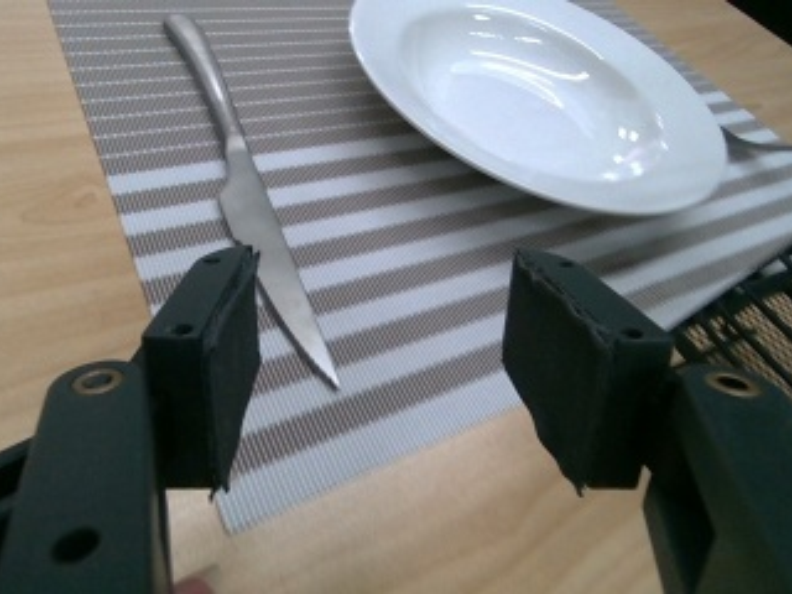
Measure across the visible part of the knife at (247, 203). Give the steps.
Actual span ~ 2.2 cm
Edge pixels: (221, 214), (267, 196)
Span in pixels = sqrt((267 - 221)**2 + (214 - 196)**2) = 49 px
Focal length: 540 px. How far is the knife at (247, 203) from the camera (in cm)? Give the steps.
Distance from the camera = focal length * actual span / span in pixels = 540 * 2.2 / 49 = 24.2 cm
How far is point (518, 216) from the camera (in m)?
0.265
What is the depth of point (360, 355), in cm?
19.8
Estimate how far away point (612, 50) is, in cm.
33.3
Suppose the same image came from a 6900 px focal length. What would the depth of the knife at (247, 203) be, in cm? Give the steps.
Distance from the camera = focal length * actual span / span in pixels = 6900 * 2.2 / 49 = 309.8 cm
